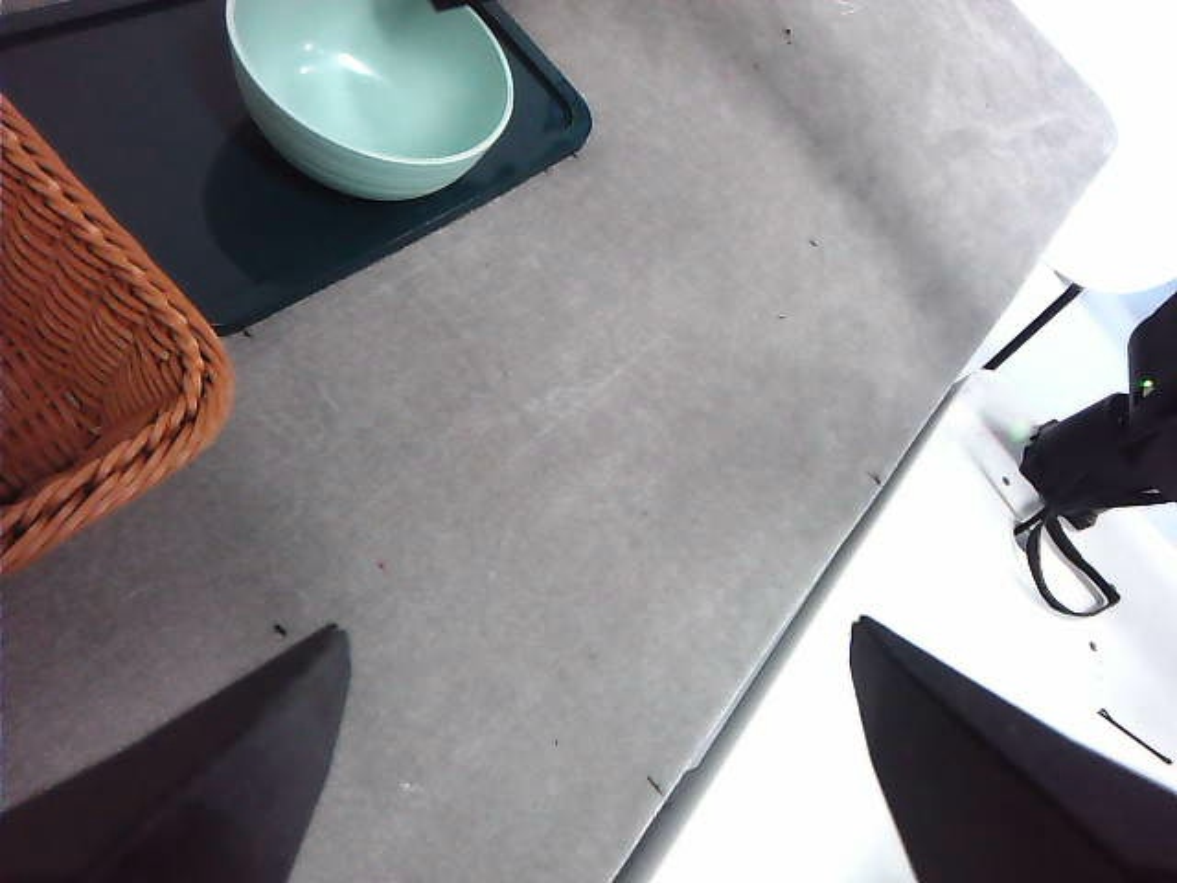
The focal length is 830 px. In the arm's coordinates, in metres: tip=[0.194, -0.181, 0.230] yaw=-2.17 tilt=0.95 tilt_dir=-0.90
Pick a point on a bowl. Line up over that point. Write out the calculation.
Bowl: pixel (381, 96)
Where the gripper would land: (380, 816)
Gap right in the image ≈ -0.044 m
Gap up in the image ≈ 0.325 m
Image right, in the arm's axes = (cos(yaw), sin(yaw)) = (cos(-2.17), sin(-2.17)) = (-0.564, -0.826)
Image up, in the arm's axes = (-sin(yaw), cos(yaw)) = (0.826, -0.564)
Move = gap right × image right + gap up × image up = -0.044 × (-0.564, -0.826) + 0.325 × (0.826, -0.564) = (0.293, -0.147) m
Target = tip + move = (0.194, -0.181) + (0.293, -0.147) = (0.487, -0.328) m
Length of the move = √(0.293² + (-0.147)²) = 0.328 m
Already lined up (within 0.02 m)? 0.328 ≥ 0.02, so no
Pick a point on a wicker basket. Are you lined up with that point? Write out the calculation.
Wicker basket: pixel (116, 376)
Where the gripper would land: (380, 816)
Gap right in the image ≈ -0.109 m
Gap up in the image ≈ 0.126 m
Image right, in the arm's axes = (cos(yaw), sin(yaw)) = (cos(-2.17), sin(-2.17)) = (-0.564, -0.826)
Image up, in the arm's axes = (-sin(yaw), cos(yaw)) = (0.826, -0.564)
Move = gap right × image right + gap up × image up = -0.109 × (-0.564, -0.826) + 0.126 × (0.826, -0.564) = (0.166, 0.019) m
Target = tip + move = (0.194, -0.181) + (0.166, 0.019) = (0.360, -0.162) m
Length of the move = √(0.166² + 0.019²) = 0.167 m
Lined up (within 0.02 m)? 0.167 ≥ 0.02, so no
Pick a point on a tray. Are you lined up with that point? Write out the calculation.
Tray: pixel (129, 87)
Where the gripper would land: (380, 816)
Gap right in the image ≈ -0.146 m
Gap up in the image ≈ 0.282 m
Image right, in the arm's axes = (cos(yaw), sin(yaw)) = (cos(-2.17), sin(-2.17)) = (-0.564, -0.826)
Image up, in the arm's axes = (-sin(yaw), cos(yaw)) = (0.826, -0.564)
Move = gap right × image right + gap up × image up = -0.146 × (-0.564, -0.826) + 0.282 × (0.826, -0.564) = (0.315, -0.038) m
Target = tip + move = (0.194, -0.181) + (0.315, -0.038) = (0.509, -0.219) m
Length of the move = √(0.315² + (-0.038)²) = 0.317 m
Lined up (within 0.02 m)? 0.317 ≥ 0.02, so no
